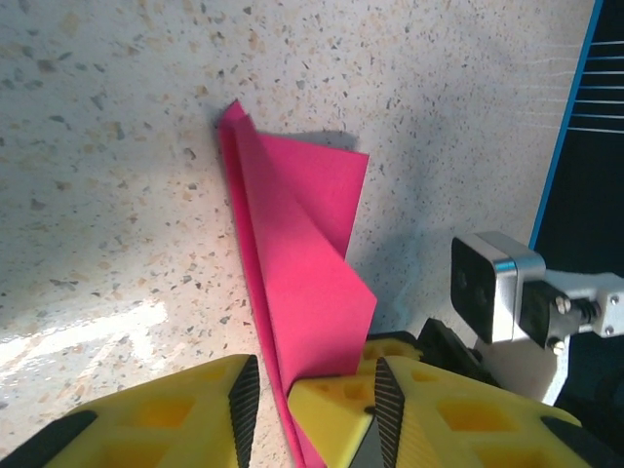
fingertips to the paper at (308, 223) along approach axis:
6.1 cm.
